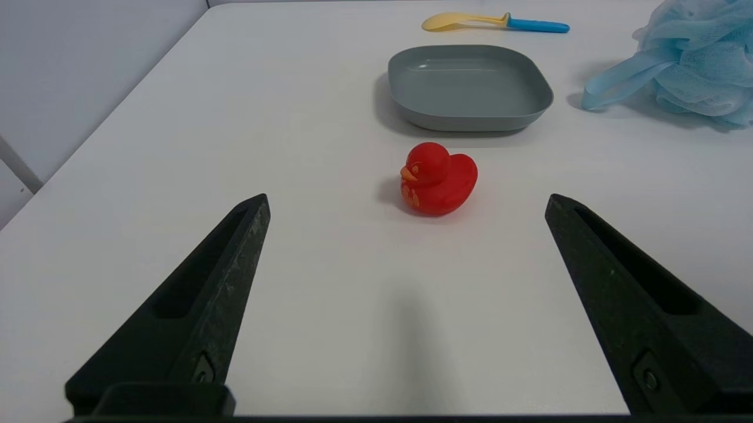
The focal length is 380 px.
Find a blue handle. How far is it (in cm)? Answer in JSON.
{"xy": [521, 24], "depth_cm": 45.5}
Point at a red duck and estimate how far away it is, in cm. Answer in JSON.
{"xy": [440, 175], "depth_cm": 23.2}
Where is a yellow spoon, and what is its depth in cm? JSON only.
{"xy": [443, 21], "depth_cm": 46.3}
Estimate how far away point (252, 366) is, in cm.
17.6
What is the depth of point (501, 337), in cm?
18.4
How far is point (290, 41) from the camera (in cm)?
44.9
